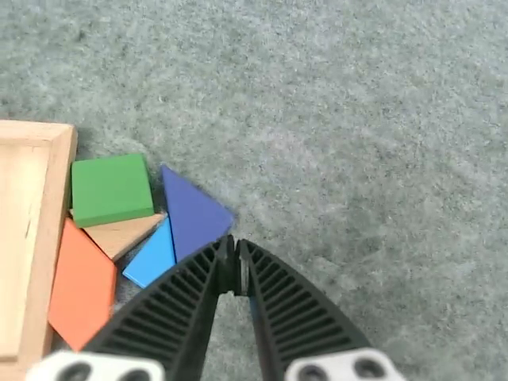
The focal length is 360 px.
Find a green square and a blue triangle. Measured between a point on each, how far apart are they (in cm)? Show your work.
Green square: at (112, 192), depth ≈ 17.4 cm
Blue triangle: at (200, 220), depth ≈ 18.3 cm
Offset in the image plane ≈ 4.3 cm
Depth offset = 18.3 - 17.4 = 0.9 cm
Distance = √(offset in the image plane² + depth offset²) = √(4.3² + 0.9²) = 4.4 cm
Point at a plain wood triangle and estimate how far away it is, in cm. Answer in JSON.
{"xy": [117, 237], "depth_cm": 17.3}
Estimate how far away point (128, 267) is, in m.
0.168
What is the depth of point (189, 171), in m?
0.199
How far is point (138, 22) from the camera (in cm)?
22.8
